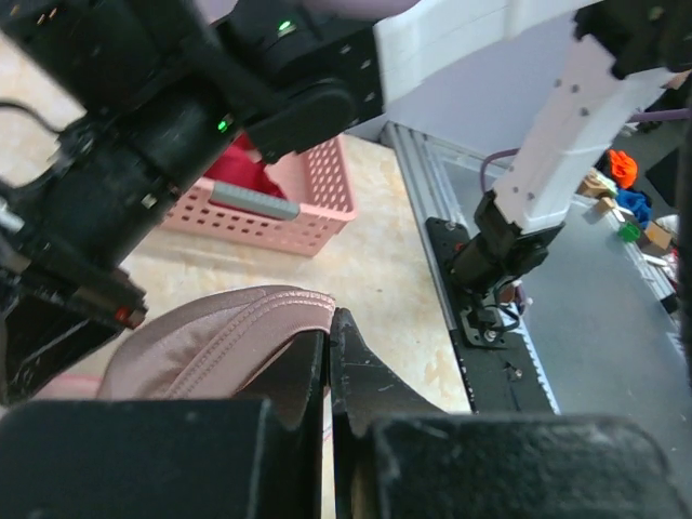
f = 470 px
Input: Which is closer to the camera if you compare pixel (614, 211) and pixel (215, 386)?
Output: pixel (215, 386)
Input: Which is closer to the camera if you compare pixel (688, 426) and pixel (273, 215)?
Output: pixel (273, 215)
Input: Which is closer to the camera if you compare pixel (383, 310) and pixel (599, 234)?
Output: pixel (383, 310)
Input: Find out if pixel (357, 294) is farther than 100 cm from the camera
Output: nope
